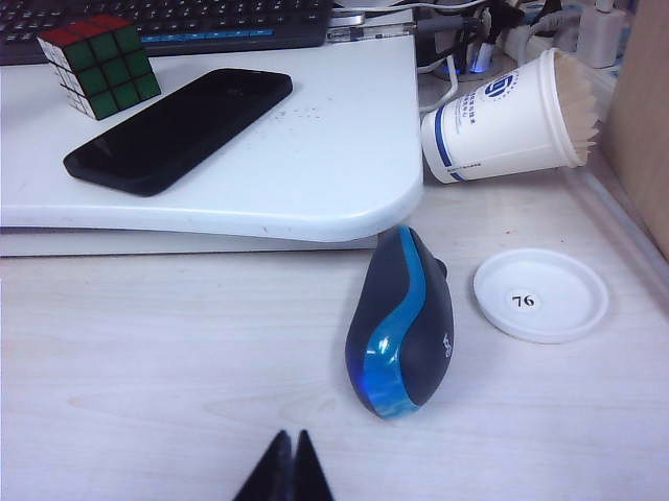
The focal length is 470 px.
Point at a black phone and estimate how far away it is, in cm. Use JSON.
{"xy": [179, 125], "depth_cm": 32.8}
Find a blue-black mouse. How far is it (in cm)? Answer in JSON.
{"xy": [402, 325], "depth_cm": 20.0}
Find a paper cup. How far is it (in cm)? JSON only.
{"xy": [502, 116], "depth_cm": 29.4}
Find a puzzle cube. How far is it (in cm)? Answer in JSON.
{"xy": [99, 65], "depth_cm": 35.9}
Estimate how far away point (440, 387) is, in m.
0.235
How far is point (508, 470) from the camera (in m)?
0.203
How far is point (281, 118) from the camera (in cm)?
34.0
